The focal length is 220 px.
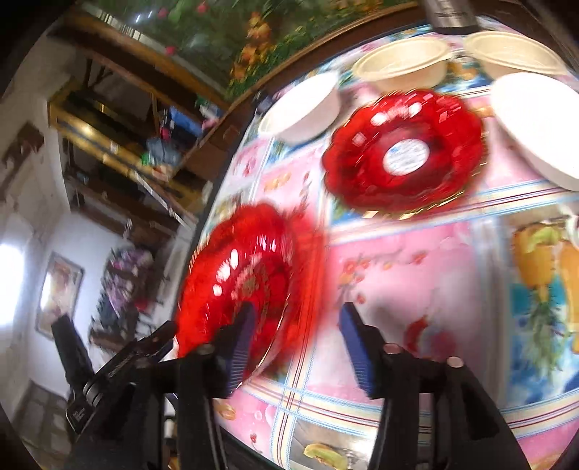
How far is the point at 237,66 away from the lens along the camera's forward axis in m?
1.006

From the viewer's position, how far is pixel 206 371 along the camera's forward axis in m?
0.068

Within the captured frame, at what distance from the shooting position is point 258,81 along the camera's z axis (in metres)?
1.056

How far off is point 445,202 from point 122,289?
3.263 m

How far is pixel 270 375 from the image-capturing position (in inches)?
6.96

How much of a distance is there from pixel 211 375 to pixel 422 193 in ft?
0.600

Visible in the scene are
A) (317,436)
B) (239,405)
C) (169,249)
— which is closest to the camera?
(317,436)

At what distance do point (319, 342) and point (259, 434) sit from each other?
0.109 m

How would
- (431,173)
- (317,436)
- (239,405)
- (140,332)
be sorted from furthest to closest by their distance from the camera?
(140,332)
(239,405)
(431,173)
(317,436)

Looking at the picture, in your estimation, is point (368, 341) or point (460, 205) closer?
point (368, 341)

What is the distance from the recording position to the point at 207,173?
1652 millimetres

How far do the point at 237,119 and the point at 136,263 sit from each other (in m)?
2.451

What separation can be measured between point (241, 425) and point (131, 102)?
2.561 meters

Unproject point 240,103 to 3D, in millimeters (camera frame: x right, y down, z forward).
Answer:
(-359, -953, 1206)

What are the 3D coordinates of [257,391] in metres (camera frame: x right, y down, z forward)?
(-0.035, 0.133, 0.175)

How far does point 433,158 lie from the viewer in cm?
15.8

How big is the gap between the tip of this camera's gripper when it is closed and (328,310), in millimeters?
54

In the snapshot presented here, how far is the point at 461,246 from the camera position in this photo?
0.400 feet

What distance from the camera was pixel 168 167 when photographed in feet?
5.405

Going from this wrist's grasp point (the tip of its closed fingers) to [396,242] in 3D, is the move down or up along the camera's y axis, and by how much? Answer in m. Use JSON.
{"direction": "up", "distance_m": 0.041}

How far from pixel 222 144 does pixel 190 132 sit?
14.42 inches

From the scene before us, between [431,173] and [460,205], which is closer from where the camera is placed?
[460,205]

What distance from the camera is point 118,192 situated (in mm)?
2765

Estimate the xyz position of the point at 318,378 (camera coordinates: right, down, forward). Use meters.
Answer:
(0.017, 0.099, 0.149)

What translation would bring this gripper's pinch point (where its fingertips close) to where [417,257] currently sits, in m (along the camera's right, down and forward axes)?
(0.086, -0.030, 0.013)

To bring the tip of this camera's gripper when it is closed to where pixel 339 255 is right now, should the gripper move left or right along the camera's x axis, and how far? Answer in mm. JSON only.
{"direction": "right", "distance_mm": 37}

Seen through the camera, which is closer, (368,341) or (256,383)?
(368,341)
